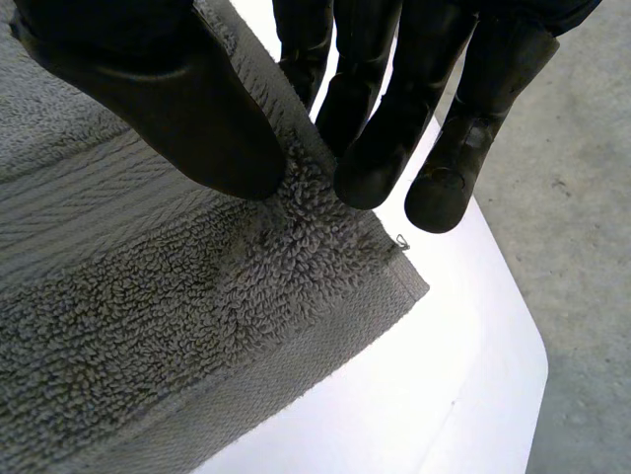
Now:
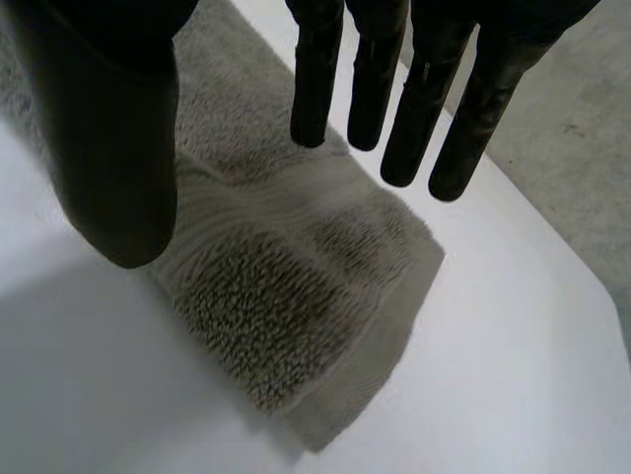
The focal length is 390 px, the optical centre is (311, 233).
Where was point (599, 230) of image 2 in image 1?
[557, 294]
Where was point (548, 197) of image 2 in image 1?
[518, 246]
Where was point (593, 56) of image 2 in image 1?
[603, 115]
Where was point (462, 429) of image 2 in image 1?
out of view
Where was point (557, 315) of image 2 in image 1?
[470, 381]
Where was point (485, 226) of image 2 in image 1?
[429, 270]
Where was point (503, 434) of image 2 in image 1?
out of view
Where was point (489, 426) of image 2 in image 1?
out of view
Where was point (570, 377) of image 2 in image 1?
[453, 451]
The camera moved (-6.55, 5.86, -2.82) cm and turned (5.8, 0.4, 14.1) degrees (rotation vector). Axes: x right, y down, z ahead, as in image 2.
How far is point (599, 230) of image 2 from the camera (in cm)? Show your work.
Match in image 1: (557, 294)
Lens distortion: small
Without the rotation = (557, 294) rotated by (-5.8, -0.4, -14.1) degrees = (569, 272)
Parallax in y = 272 - 230 = 42 px
Pixels from centre = 272 - 233 = 39 px
Depth = (focal length * move down - pixels from centre * move ahead) / parallax = (390 * 5.86 - 39 * (-2.82)) / 42 = (2285.4 - (-109.98)) / 42 = 2395.38 / 42 = 57.0 cm
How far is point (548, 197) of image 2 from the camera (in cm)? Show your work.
Match in image 1: (518, 246)
Lens distortion: small
Without the rotation = (518, 246) rotated by (-5.8, -0.4, -14.1) degrees = (517, 235)
Parallax in y = 235 - 197 = 38 px
Pixels from centre = 235 - 233 = 2 px
Depth = (focal length * move down - pixels from centre * move ahead) / parallax = (390 * 5.86 - 2 * (-2.82)) / 38 = (2285.4 - (-5.64)) / 38 = 2291.04 / 38 = 60.3 cm
